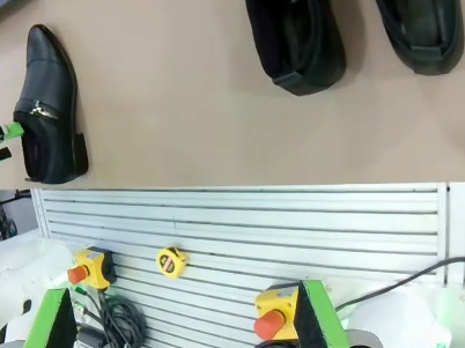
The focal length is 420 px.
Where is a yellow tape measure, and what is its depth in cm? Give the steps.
Location: (171, 260)
Opposite edges: (159, 253), (182, 270)
Size in pixels = sqrt((182 - 159)^2 + (270 - 253)^2) = 29 px
True size ≈ 5.7 cm
Distance from the camera = focal length * true size / size in pixels = 420 * 5.7 / 29 = 82.6 cm
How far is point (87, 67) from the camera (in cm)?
64.7
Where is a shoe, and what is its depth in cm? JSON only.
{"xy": [287, 0], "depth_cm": 38.9}
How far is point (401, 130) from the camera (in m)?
0.376
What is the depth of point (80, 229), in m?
1.012
